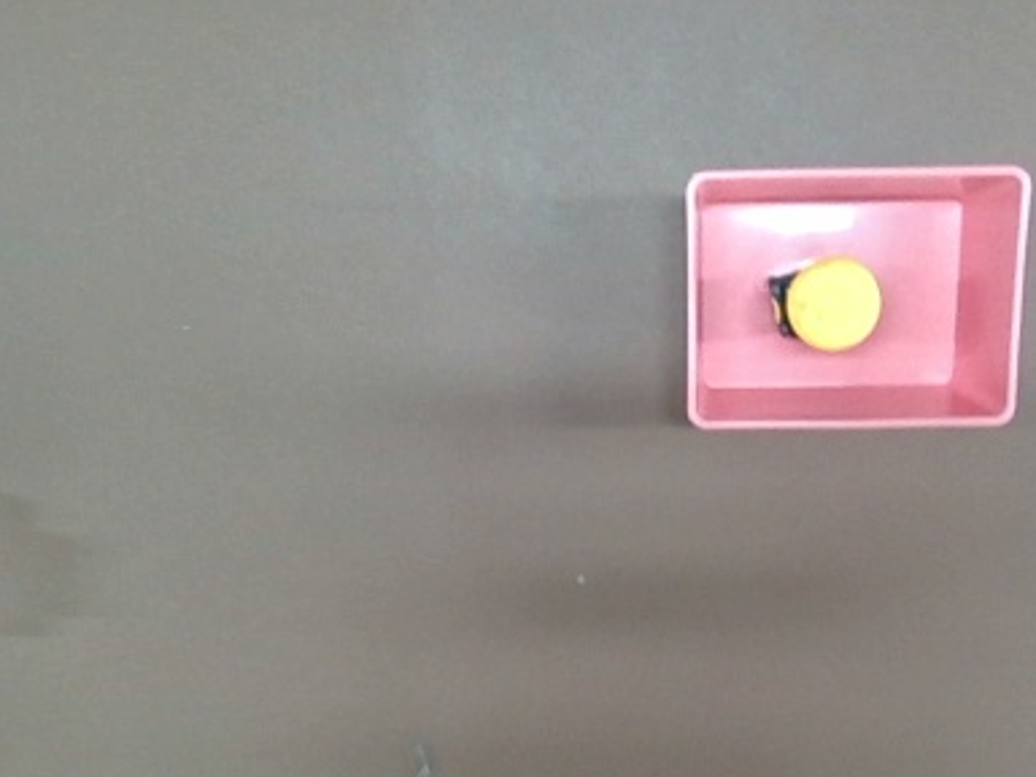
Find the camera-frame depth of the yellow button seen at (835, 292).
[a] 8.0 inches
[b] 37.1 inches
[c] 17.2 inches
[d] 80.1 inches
c
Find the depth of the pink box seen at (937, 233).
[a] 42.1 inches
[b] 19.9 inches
b
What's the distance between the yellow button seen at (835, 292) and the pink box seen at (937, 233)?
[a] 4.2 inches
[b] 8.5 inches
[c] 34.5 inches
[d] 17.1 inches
a
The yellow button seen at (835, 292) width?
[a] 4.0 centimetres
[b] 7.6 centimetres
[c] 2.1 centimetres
a
